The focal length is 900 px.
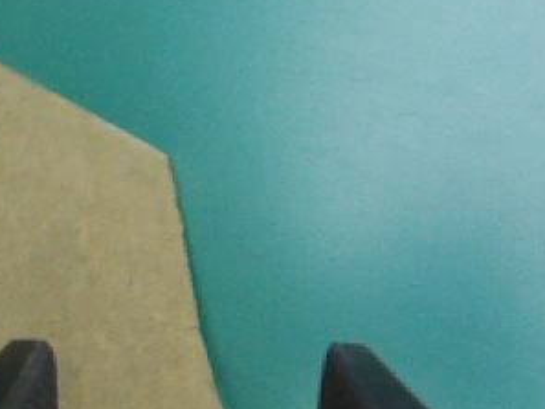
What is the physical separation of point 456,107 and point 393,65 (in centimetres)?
2.1

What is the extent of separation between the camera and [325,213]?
26.8 cm

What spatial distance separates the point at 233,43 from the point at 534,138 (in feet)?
0.294

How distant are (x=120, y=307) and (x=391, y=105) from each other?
10.3 cm

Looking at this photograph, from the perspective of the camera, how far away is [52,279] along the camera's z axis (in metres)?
0.174

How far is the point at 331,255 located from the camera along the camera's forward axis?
0.267 meters

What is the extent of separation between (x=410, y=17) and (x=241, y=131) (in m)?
0.058

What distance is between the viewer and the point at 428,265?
0.860ft

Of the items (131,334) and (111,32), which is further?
(111,32)

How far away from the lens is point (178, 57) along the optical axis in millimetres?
277

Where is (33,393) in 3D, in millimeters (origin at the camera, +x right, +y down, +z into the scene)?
(-27, 22, 102)

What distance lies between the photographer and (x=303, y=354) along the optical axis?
0.269 metres

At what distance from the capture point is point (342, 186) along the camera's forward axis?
0.876 feet

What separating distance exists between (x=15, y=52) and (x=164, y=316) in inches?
4.22

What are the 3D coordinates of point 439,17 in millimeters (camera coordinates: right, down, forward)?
(47, -53, 262)

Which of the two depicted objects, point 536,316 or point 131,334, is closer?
point 131,334

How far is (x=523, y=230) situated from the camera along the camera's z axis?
0.844 ft

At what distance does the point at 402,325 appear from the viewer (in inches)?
10.37

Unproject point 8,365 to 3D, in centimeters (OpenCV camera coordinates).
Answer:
(-3.1, 1.9, 10.6)

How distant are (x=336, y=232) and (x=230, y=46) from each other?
64mm

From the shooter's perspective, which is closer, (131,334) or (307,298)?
(131,334)
